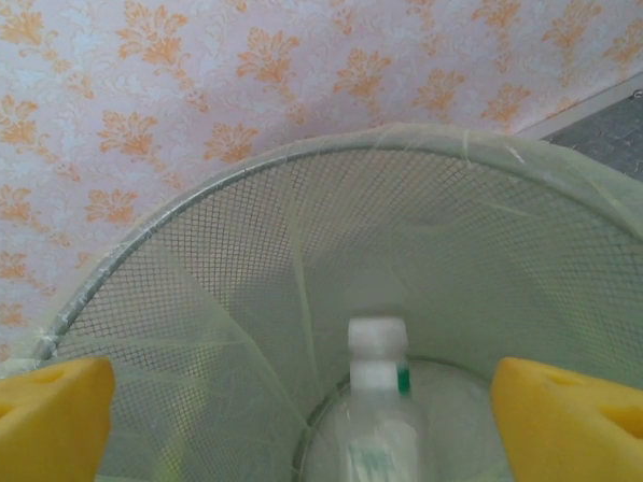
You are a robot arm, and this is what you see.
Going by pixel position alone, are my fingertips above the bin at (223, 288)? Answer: No.
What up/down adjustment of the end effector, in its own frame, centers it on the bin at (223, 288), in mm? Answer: In the gripper's frame, the vertical correction needed to align with the bin at (223, 288) is 69 mm down.
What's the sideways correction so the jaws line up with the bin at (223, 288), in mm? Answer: Taken left-right from the claw, the bin at (223, 288) is located 46 mm to the left.
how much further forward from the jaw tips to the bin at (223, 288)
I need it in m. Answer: The approach depth from the fingertips to the bin at (223, 288) is about 0.132 m.
